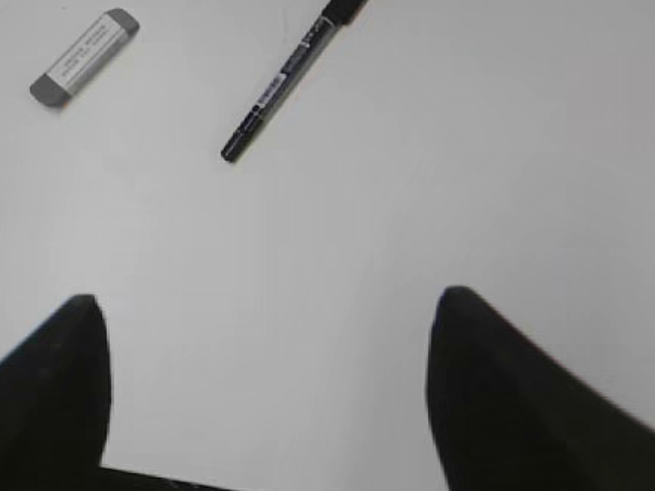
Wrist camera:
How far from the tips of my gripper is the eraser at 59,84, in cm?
28.8 centimetres
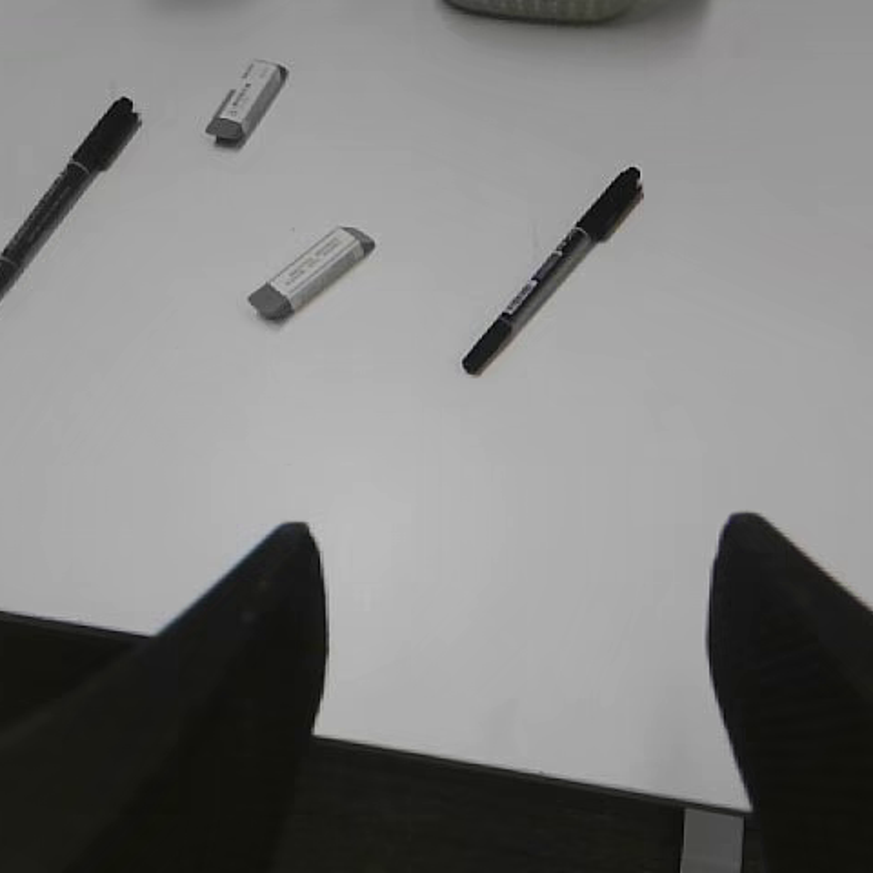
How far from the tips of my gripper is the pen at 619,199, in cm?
33.5 centimetres
